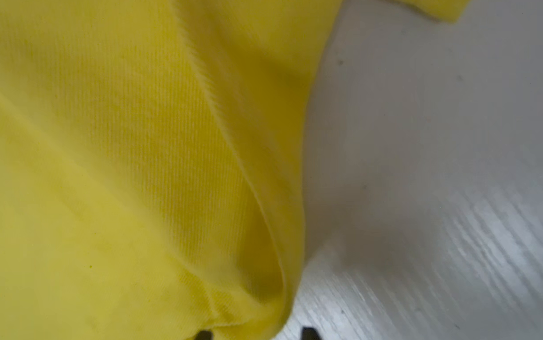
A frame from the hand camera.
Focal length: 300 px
What's the depth of the point at (122,142) in this frame?
A: 17.7 centimeters
B: 33.8 centimeters
C: 9.3 centimeters
-> C: 9.3 centimeters
Is the point at (115,314) farther from the camera than the point at (44,121)?
A: Yes
B: No
-> A: Yes
Distance, the point at (115,314) to the point at (375,6)?
A: 16.5 centimeters
B: 27.7 centimeters
C: 5.8 centimeters
D: 9.8 centimeters
-> A: 16.5 centimeters
